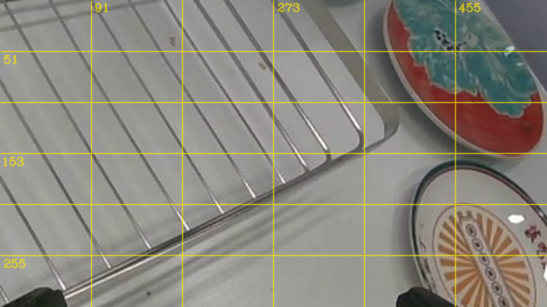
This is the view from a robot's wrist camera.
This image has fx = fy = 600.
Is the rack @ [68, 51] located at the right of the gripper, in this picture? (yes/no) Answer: no
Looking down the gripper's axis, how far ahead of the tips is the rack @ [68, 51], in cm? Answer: 28.5
